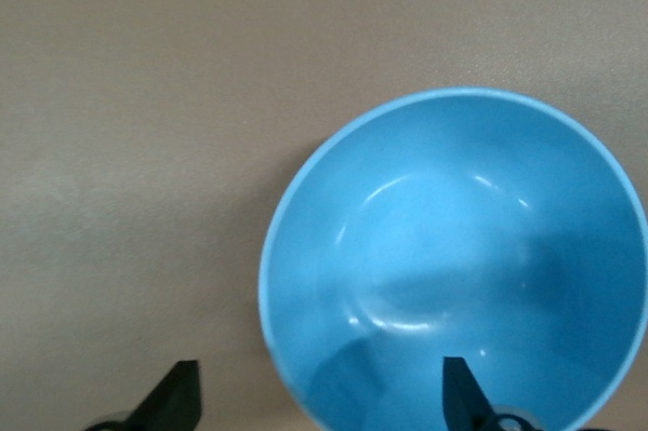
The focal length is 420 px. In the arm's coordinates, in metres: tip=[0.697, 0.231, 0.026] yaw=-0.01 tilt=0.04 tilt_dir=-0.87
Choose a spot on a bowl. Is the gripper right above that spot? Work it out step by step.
Bowl: at (462, 221)
Where the gripper would land: (323, 368)
Offset right in the picture: about 0.061 m
Offset up in the picture: about 0.053 m
Picture right, in the arm's axes = (cos(yaw), sin(yaw)) = (cos(-0.01), sin(-0.01)) = (1.000, -0.010)
Picture up, in the arm's axes = (-sin(yaw), cos(yaw)) = (0.010, 1.000)
Move = offset right * picture right + offset up * picture up = 0.061 * (1.000, -0.010) + 0.053 * (0.010, 1.000) = (0.062, 0.052) m
Goal = tip + move = (0.697, 0.231) + (0.062, 0.052) = (0.759, 0.283) m
Distance to move = sqrt(0.062^2 + 0.052^2) = 0.081 m
Lined up (within 0.02 m)? 0.081 >= 0.02, so no
